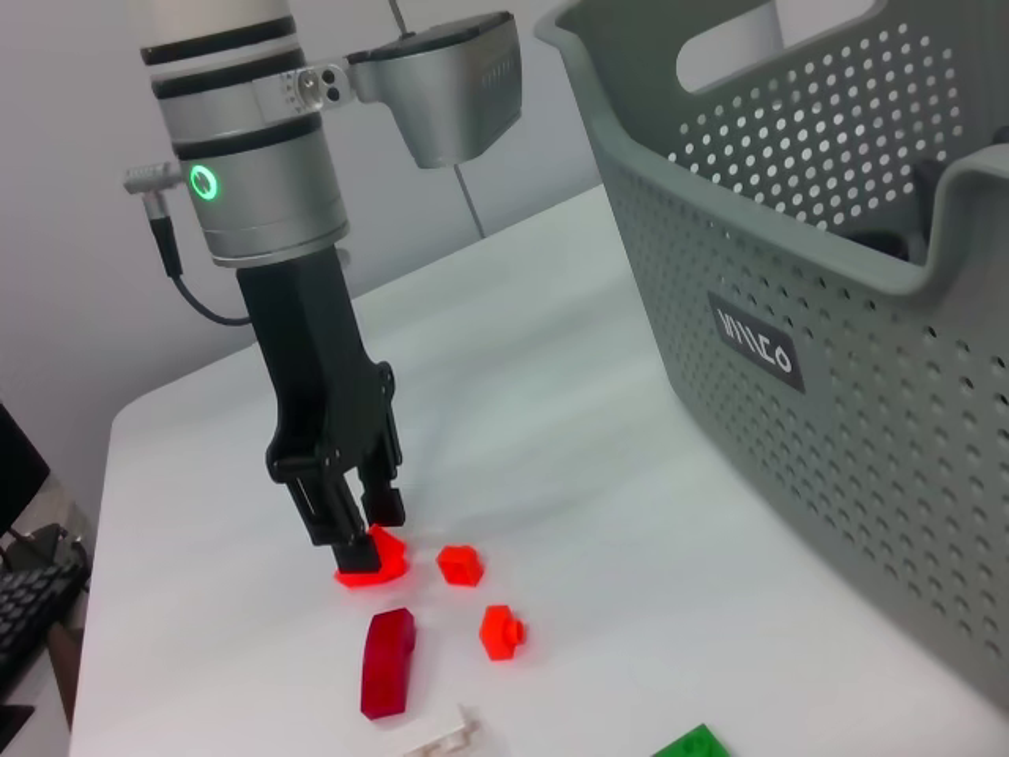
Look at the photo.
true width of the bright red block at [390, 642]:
20 millimeters
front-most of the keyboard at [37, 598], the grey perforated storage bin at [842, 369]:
The grey perforated storage bin
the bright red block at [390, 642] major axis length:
45 millimeters
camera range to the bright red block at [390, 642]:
391 millimeters
